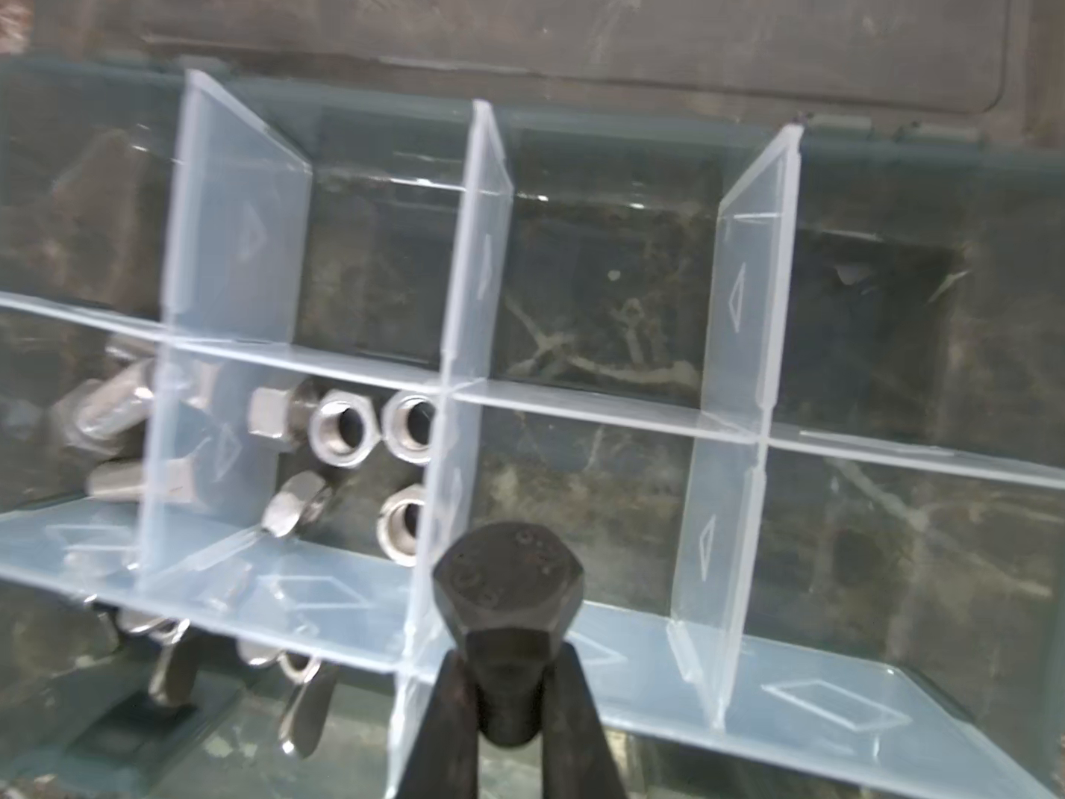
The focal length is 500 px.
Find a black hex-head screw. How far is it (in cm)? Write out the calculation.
Location: (509, 579)
Edge pixels: (459, 650), (578, 609)
Size in pixels = √((578 - 459)² + (650 - 609)²) = 126 px
Actual size ≈ 1.9 cm
Distance from the camera = focal length · actual size / size in pixels = 500 · 1.9 / 126 = 7.5 cm
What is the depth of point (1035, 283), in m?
0.15
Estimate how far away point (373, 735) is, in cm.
18.3
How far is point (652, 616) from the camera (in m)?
0.17
